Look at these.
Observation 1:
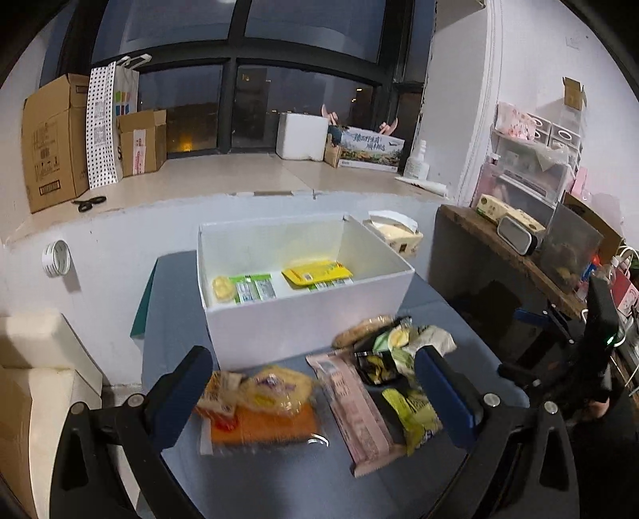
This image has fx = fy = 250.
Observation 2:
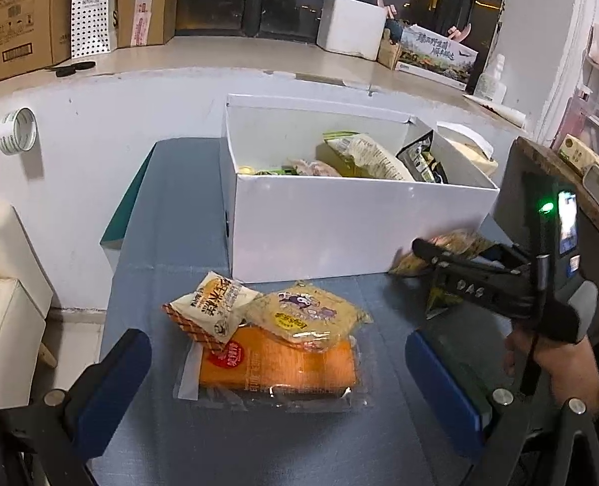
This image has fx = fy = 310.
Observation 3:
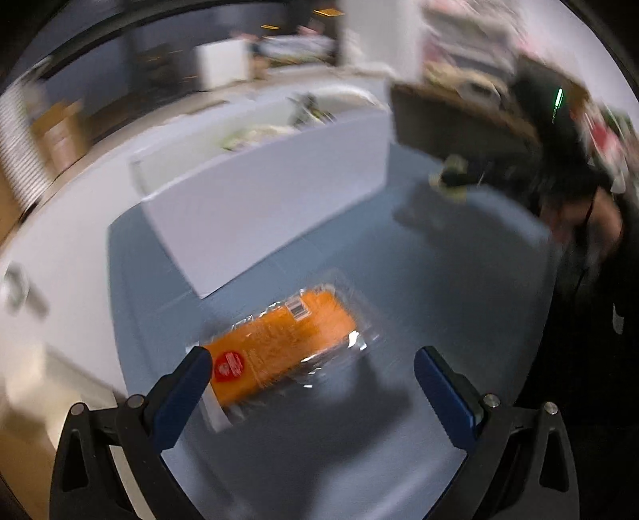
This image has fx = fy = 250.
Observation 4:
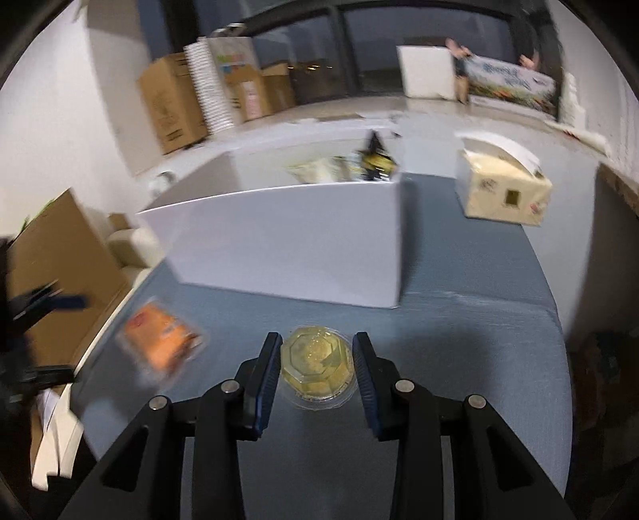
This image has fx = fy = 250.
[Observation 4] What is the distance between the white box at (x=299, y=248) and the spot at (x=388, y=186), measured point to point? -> Estimated: 8.7 centimetres.
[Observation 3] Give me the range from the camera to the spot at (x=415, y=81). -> Close to 58.1 centimetres.
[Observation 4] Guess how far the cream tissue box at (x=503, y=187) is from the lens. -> 23.3 centimetres or so.
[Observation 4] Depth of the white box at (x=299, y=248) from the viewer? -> Estimated at 19.5 centimetres.
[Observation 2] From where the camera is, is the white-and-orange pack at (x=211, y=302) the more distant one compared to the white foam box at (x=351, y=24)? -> no
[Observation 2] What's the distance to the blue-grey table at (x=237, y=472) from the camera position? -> Depth: 16.5 centimetres.
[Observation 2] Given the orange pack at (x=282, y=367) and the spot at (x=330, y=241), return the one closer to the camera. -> The orange pack at (x=282, y=367) is the nearer one.
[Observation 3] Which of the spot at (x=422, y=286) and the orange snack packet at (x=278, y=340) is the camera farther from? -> Farther: the spot at (x=422, y=286)
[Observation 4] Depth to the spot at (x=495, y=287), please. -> I'd say 19.9 centimetres.
